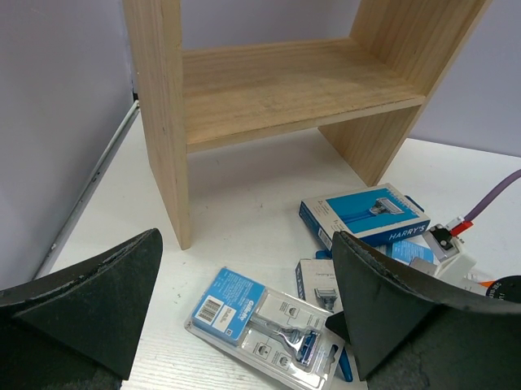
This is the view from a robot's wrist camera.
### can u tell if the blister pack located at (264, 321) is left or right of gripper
right

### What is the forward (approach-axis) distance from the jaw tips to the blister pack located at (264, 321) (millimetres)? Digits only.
59

